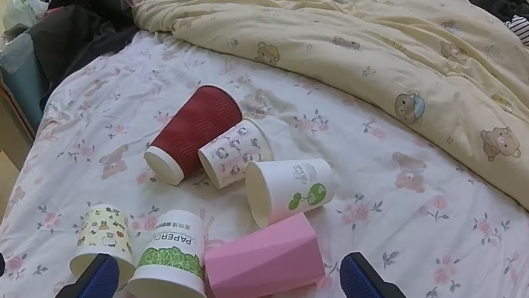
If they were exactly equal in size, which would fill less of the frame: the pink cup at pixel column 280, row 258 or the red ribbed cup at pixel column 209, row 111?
The red ribbed cup

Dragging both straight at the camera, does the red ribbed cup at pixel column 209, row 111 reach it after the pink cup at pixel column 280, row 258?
Yes

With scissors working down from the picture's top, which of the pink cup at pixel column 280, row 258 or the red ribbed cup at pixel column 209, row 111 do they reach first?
The red ribbed cup

